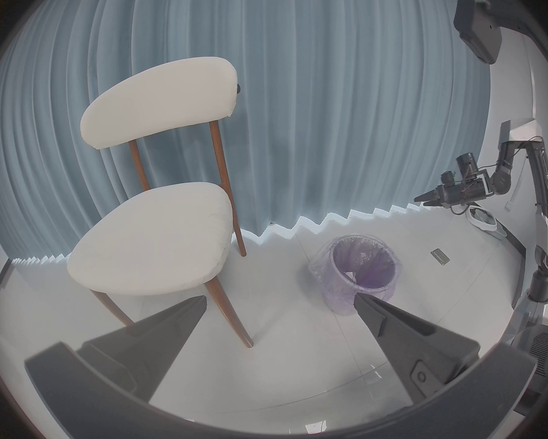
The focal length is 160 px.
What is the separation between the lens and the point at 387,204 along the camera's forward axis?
1.01 m

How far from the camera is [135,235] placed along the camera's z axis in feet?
0.90

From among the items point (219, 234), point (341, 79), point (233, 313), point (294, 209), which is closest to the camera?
point (219, 234)

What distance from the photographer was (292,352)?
0.46 meters

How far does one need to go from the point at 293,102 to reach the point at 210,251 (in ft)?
1.96

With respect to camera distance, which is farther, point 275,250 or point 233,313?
point 275,250

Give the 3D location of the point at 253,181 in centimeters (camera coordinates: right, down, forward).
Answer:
(-9.2, -16.8, 68.6)

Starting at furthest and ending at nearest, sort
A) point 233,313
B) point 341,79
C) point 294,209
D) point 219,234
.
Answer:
1. point 294,209
2. point 341,79
3. point 233,313
4. point 219,234

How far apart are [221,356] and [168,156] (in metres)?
0.82

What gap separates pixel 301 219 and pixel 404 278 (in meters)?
0.72

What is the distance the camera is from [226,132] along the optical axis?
0.60m

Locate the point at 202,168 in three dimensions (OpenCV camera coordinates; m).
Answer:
(-0.285, -0.202, 0.592)

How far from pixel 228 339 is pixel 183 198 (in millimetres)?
539

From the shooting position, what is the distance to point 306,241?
0.93 m

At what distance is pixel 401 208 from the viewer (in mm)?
1054

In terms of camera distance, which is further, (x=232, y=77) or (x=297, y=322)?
(x=297, y=322)

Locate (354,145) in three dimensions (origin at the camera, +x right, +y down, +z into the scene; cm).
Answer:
(43.0, -39.5, 74.5)

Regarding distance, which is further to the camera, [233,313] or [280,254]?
[280,254]

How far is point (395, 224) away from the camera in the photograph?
95.3 cm

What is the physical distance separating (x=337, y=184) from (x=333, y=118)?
1.112 feet

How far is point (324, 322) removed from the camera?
54.3 cm

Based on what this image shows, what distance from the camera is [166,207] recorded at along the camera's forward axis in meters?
0.35

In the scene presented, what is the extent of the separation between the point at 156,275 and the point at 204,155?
19.62 inches
